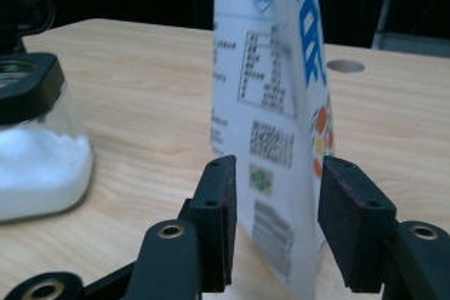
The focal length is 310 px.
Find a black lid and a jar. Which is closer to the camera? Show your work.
Black lid: pixel (7, 87), depth ~ 15.5 cm
Jar: pixel (22, 152), depth ~ 17.9 cm
Depths: 15.5 < 17.9
Closer to the camera: black lid
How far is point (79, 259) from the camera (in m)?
0.171
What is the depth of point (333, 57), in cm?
42.7
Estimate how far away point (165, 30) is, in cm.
55.6
